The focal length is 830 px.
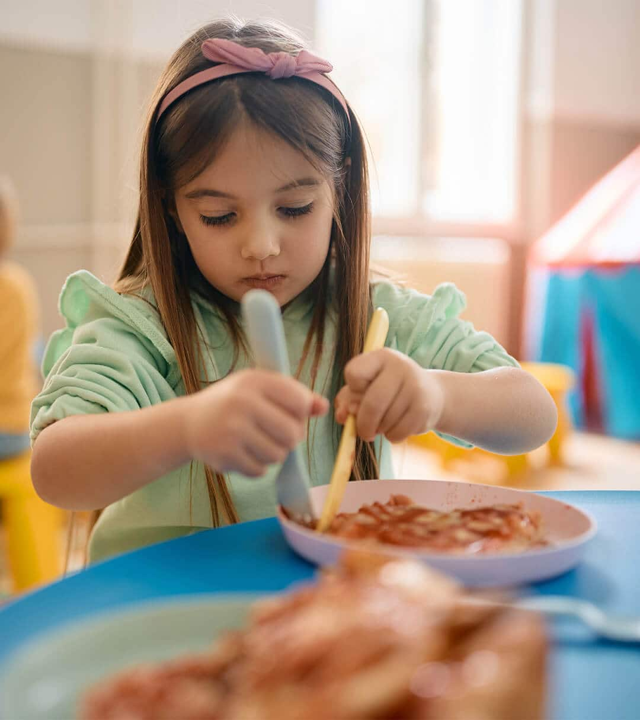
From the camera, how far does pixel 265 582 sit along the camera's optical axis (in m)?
0.48

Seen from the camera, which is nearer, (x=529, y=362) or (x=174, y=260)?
(x=174, y=260)

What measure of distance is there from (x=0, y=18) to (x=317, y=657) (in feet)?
9.45

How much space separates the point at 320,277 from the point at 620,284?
248 centimetres

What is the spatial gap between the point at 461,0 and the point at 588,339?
6.07 feet

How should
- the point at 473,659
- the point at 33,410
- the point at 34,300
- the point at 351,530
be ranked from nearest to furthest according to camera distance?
1. the point at 473,659
2. the point at 351,530
3. the point at 33,410
4. the point at 34,300

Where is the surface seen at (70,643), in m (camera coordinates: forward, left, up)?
(0.34, 0.10, -0.11)

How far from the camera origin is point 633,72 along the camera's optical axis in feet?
14.5

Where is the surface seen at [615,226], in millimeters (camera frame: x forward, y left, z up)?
(3533, -1255, 569)

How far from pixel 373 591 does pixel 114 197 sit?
9.31ft

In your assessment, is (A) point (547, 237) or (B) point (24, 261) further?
(A) point (547, 237)

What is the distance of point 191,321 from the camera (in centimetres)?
94

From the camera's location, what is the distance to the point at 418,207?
4.03m

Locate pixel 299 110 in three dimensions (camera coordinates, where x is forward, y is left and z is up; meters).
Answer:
(0.86, 0.02, 0.26)

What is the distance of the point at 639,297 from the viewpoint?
315cm

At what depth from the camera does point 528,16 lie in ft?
13.6

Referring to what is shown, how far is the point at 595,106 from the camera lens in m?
4.35

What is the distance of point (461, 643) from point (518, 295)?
167 inches

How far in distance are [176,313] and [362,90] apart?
3.17m

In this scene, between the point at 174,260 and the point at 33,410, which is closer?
the point at 33,410

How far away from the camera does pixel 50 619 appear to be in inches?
16.5

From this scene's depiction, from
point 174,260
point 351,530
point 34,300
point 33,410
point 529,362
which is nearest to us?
point 351,530

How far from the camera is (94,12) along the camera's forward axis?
112 inches
